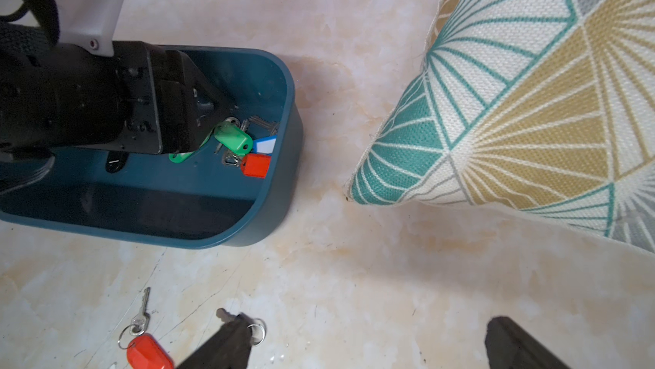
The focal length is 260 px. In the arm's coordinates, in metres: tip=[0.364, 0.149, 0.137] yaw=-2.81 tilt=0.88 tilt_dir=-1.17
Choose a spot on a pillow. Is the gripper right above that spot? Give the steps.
Pillow: at (562, 110)
Where the gripper would land: (379, 326)
Gap right in the picture ≈ 0.092 m
Gap up in the picture ≈ 0.092 m
Picture right, in the arm's axes = (cos(yaw), sin(yaw)) = (cos(-2.81), sin(-2.81)) = (-0.946, -0.326)
Picture up, in the arm's axes = (-sin(yaw), cos(yaw)) = (0.326, -0.946)
Move = gap right * picture right + gap up * picture up = 0.092 * (-0.946, -0.326) + 0.092 * (0.326, -0.946) = (-0.057, -0.117) m
Goal = tip + move = (0.364, 0.149) + (-0.057, -0.117) = (0.307, 0.032) m
Length of the move = sqrt((-0.057)^2 + (-0.117)^2) = 0.130 m
Lined up (within 0.02 m)? 0.130 >= 0.02, so no
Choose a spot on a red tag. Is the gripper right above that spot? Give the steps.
Red tag: at (149, 360)
Where the gripper would land: (379, 326)
Gap right in the picture ≈ -0.190 m
Gap up in the picture ≈ -0.026 m
Picture right, in the arm's axes = (cos(yaw), sin(yaw)) = (cos(-2.81), sin(-2.81)) = (-0.946, -0.326)
Picture up, in the arm's axes = (-sin(yaw), cos(yaw)) = (0.326, -0.946)
Move = gap right * picture right + gap up * picture up = -0.190 * (-0.946, -0.326) + (-0.026) * (0.326, -0.946) = (0.171, 0.087) m
Goal = tip + move = (0.364, 0.149) + (0.171, 0.087) = (0.535, 0.236) m
Length of the move = sqrt(0.171^2 + 0.087^2) = 0.192 m
Lined up (within 0.02 m)? 0.192 >= 0.02, so no
